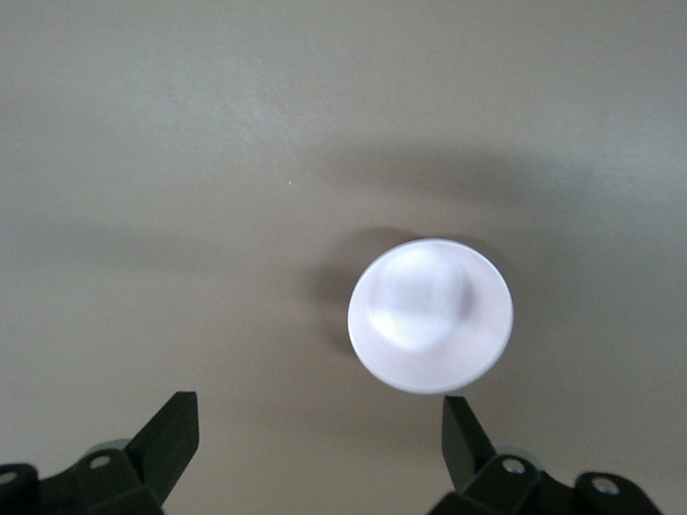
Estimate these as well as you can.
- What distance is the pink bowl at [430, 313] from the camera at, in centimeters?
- That's 34.6 cm.
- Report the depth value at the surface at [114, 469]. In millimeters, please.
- Close to 105 mm.
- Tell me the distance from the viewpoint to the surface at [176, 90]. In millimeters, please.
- 309 mm from the camera.
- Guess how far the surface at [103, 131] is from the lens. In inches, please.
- It's 12.5 in away.
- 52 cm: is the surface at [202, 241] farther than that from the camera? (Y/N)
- N
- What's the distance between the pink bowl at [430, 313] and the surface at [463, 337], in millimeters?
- Best guess: 32 mm.
